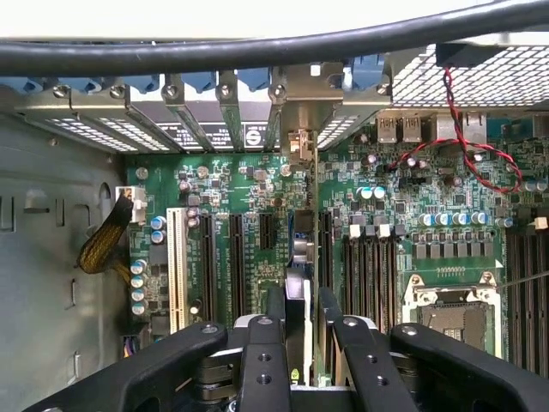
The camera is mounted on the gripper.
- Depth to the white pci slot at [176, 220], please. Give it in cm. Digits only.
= 22.3
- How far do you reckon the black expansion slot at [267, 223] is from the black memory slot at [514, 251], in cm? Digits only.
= 18.5
